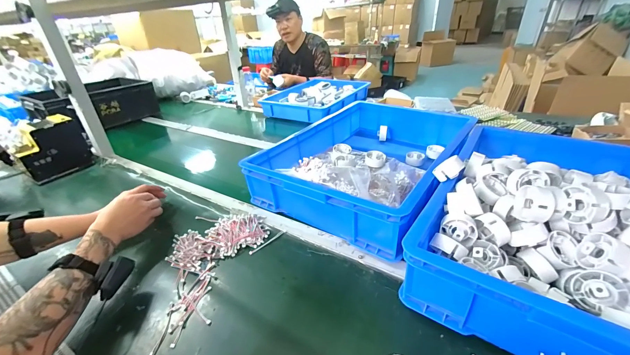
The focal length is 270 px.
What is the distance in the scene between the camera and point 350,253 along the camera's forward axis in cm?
54.3

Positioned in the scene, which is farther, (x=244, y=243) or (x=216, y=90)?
(x=216, y=90)

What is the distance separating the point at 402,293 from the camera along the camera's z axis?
1.433 ft

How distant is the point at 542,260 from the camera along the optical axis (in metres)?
0.41

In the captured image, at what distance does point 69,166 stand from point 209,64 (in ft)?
5.52

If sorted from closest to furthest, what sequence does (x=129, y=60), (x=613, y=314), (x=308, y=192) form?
(x=613, y=314)
(x=308, y=192)
(x=129, y=60)

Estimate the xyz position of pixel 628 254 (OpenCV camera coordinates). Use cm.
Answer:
(40.8, 10.1, 35.5)

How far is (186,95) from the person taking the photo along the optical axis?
1722 millimetres

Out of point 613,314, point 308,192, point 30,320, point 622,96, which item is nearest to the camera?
point 613,314

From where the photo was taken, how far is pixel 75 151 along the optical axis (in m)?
1.00

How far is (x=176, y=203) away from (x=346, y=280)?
509 mm

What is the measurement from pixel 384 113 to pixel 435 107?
0.42 m

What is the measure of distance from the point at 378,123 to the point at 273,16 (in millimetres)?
1170

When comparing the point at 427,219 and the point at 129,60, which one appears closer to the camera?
the point at 427,219

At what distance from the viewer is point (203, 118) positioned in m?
1.81

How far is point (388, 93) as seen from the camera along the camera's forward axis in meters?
1.42

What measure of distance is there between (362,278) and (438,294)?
12.9 centimetres

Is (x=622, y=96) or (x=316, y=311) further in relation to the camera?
(x=622, y=96)

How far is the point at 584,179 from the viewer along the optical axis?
43.2 centimetres

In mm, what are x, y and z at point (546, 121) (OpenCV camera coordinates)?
(957, -230, 1128)

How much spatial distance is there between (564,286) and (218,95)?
185.1 centimetres

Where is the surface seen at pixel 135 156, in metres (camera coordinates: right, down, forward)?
(-0.977, -0.116, 1.480)

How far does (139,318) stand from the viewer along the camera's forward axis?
1.545 ft
